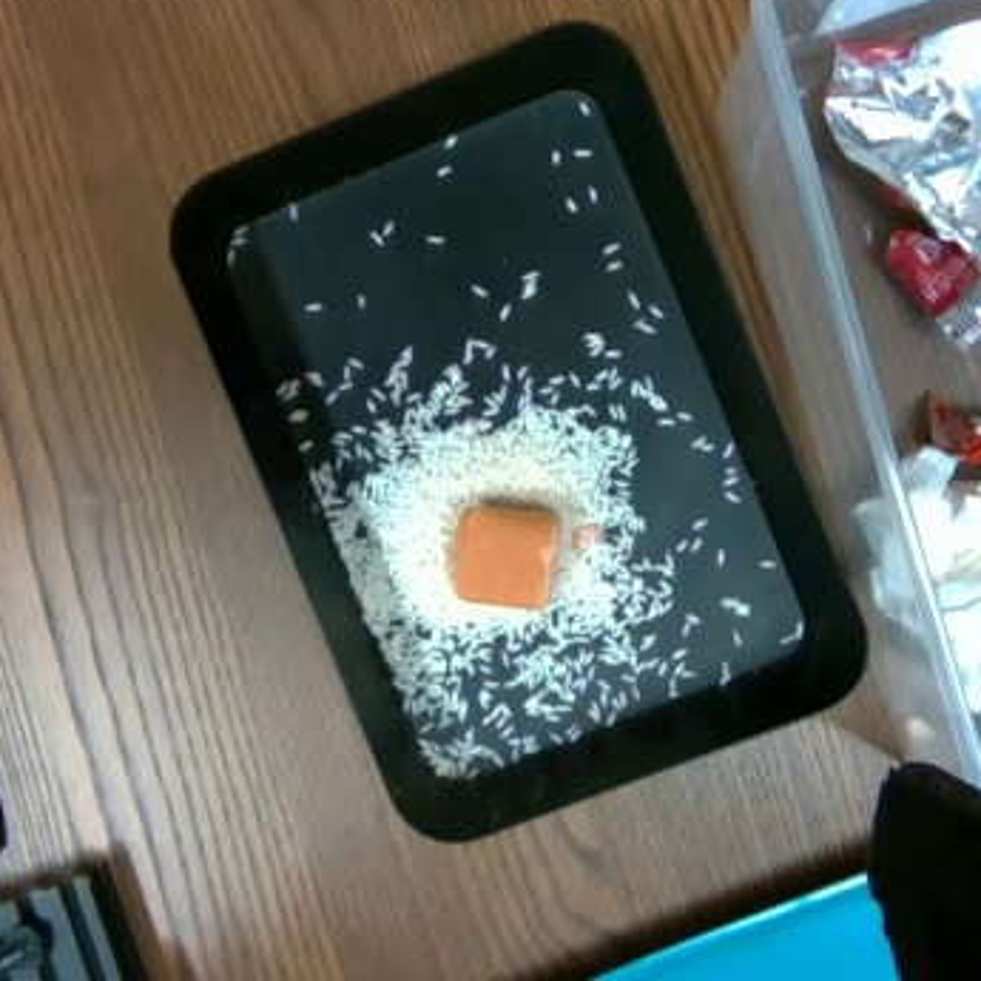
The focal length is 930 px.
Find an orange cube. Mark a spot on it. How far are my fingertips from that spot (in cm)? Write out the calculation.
Where the fingertips would meet: at (428, 798), depth ~ 9.5 cm
Orange cube: at (507, 538), depth ~ 35.5 cm
Ahead = object depth - fingertip depth = 35.5 - 9.5 = 26.0 cm
Right of the fingertips ~ 2.8 cm
Down from the fingertips ~ -0.8 cm
Straight-line distance = sqrt(ahead**2 + right**2 + down**2) = sqrt(26.0**2 + 2.8**2 + (-0.8)**2) = 26.2 cm
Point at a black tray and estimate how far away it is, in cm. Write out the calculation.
Position in the image: (570, 61)
Edges: (382, 102), (649, 771)
Span in the image = sqrt((649 - 382)**2 + (771 - 102)**2) = 720 px
Actual span ~ 29.0 cm
Depth = focal length * actual span / span in the image = 930 * 29.0 / 720 = 37.5 cm
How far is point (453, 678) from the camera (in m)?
0.383
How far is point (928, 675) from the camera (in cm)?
31.1
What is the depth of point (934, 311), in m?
0.345
